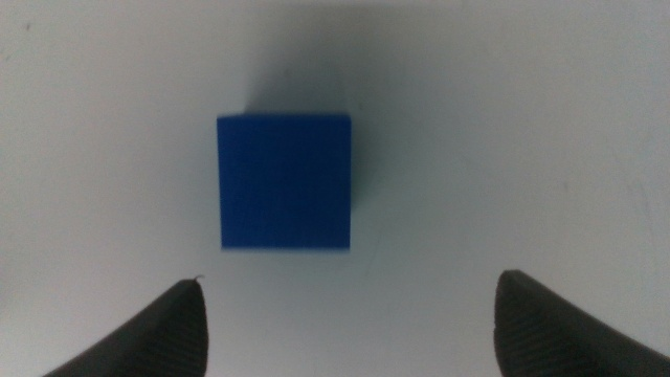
The blue cube at 284,182 is roughly 1.9 in across.
The range from the camera to the blue cube at 284,182 is 6.9 in.
